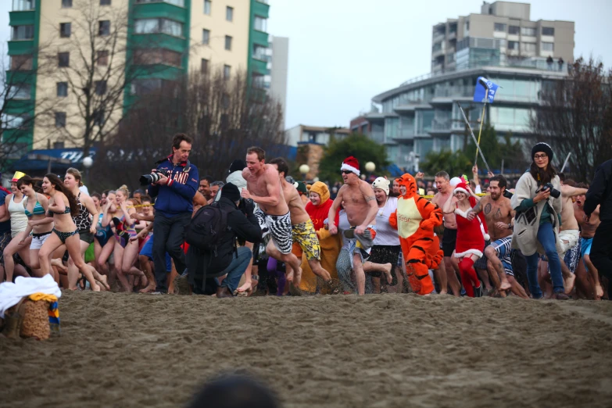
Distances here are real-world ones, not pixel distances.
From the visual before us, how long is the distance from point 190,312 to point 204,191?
15.1 feet

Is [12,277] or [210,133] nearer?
[12,277]

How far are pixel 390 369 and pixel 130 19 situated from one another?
40.8 meters

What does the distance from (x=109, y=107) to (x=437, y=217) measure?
3446 cm

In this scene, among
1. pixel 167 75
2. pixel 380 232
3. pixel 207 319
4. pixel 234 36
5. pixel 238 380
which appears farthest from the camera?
pixel 234 36

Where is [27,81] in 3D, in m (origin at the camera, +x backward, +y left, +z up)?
(-39.19, 13.53, 5.95)

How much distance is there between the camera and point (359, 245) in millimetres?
11828

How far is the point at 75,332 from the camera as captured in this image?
26.3 feet

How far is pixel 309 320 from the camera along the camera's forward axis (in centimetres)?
825

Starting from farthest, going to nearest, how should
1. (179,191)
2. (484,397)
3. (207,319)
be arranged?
(179,191) → (207,319) → (484,397)

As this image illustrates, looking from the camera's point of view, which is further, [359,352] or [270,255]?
[270,255]

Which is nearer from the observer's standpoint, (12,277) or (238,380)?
(238,380)

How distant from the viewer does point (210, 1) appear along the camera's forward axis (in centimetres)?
6475

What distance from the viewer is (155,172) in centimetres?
1087

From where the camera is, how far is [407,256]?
1216cm

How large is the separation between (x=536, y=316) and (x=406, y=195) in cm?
446

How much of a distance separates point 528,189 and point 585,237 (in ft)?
9.16

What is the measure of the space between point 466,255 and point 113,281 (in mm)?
7130

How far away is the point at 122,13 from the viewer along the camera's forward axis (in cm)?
4381

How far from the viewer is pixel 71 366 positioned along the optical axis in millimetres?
6641

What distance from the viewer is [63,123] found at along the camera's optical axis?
4122 cm

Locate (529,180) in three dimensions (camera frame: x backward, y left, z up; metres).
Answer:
(-10.59, -2.94, 0.30)

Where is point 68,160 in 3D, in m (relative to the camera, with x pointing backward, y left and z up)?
(-32.72, 9.65, 1.76)
